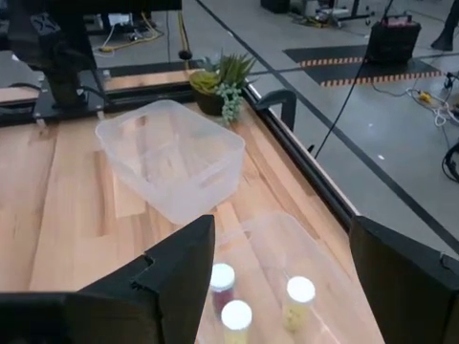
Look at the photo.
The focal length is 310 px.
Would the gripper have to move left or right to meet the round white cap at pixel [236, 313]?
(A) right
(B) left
B

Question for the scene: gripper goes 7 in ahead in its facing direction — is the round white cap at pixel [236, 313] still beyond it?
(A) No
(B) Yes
A

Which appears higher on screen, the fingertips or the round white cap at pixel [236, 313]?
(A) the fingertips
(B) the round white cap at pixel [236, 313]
A

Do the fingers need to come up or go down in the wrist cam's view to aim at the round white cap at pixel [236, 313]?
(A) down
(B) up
A

